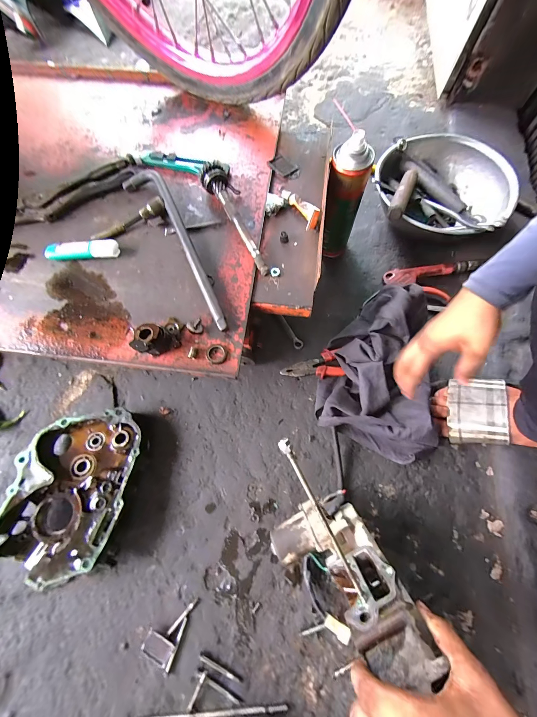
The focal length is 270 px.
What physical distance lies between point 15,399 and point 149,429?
270mm

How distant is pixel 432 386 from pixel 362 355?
0.136 m

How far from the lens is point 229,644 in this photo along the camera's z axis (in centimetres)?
39.7

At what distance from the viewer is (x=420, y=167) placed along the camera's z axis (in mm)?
591

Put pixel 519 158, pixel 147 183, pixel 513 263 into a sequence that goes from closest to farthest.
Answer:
pixel 513 263, pixel 147 183, pixel 519 158

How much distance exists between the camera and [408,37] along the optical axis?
85.6 centimetres

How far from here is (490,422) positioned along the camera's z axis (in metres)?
0.404

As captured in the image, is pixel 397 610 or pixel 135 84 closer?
pixel 397 610

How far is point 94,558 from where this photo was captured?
0.383 meters

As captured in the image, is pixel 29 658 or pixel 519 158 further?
pixel 519 158

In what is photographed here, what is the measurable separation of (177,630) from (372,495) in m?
0.356

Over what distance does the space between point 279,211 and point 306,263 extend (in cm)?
10.8

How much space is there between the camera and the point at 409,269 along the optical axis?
54.9 cm

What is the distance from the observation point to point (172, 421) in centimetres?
50.1

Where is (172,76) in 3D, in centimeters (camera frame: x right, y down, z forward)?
(-17.9, -52.8, 50.9)

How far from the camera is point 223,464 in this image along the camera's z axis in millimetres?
472

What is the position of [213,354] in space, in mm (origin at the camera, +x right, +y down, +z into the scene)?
(-73, -5, 358)

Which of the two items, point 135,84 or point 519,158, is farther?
point 519,158

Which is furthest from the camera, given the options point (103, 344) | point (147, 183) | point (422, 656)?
point (147, 183)

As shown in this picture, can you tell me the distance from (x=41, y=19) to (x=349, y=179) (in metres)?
1.339

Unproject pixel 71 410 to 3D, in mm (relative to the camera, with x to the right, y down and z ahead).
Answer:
(-367, 97, 507)

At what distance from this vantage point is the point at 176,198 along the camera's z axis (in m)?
0.448

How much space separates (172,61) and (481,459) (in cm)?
87.7
